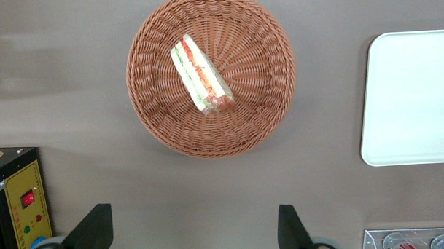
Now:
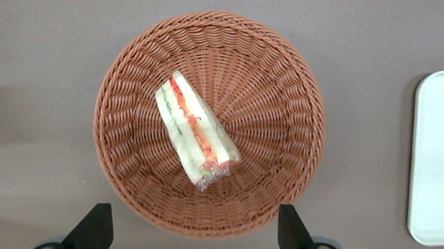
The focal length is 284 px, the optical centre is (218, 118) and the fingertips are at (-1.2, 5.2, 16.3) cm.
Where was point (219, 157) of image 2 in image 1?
[217, 92]
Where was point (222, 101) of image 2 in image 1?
[220, 57]
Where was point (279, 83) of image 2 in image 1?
[263, 43]
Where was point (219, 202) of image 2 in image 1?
[219, 134]
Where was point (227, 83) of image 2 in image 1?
[224, 43]
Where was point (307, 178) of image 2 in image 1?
[282, 113]
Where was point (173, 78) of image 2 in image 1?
[184, 40]
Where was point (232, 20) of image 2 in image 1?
out of view
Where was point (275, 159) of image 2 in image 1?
[260, 101]
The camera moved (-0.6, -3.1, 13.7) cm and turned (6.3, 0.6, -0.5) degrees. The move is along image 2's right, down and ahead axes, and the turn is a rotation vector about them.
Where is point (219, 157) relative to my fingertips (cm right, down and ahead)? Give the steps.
Same point in image 1: (217, 92)
Lens distortion: small
With the camera's turn undone = (217, 92) rotated by (-6.3, -0.6, 0.5) degrees = (214, 123)
Disparity in y = 123 − 157 = -34 px
Pixels from centre = 123 − 118 = 5 px
Depth = (focal length × move down − pixels from centre × move ahead) / disparity = (284 × (-3.1) − 5 × 13.7) / (-34) = (-880.4 − 68.5) / (-34) = -948.9 / (-34) = 27.9 cm
Right of the camera = (x − centre x) × depth / focal length = (219 − 218) × 27.9 / 284 = 0.1 cm
Down from the camera = (y − centre y) × depth / focal length = (157 − 118) × 27.9 / 284 = 3.8 cm
From the fingertips = (right, down, depth) − fingertips = (0.1, 3.8, 27.9) − (-1.2, 5.2, 16.3) = (1.3, -1.4, 11.6) cm
Between the fingers? no
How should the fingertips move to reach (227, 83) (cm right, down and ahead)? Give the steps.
Same point in image 1: (224, 43)
Lens distortion: small
With the camera's turn undone = (224, 43) rotated by (-6.3, -0.6, 0.5) degrees = (221, 76)
Disparity in y = 76 − 83 = -7 px, too small to triangulate
Depth by eye ≈ 38.6 cm
Right of the camera = (x − centre x) × depth / focal length = (227 − 218) × 38.6 / 284 = 1.2 cm
Down from the camera = (y − centre y) × depth / focal length = (83 − 118) × 38.6 / 284 = -4.8 cm
From the fingertips = (right, down, depth) − fingertips = (1.2, -4.8, 38.6) − (-1.2, 5.2, 16.3) = (2.4, -10.0, 22.3) cm
Between the fingers? no
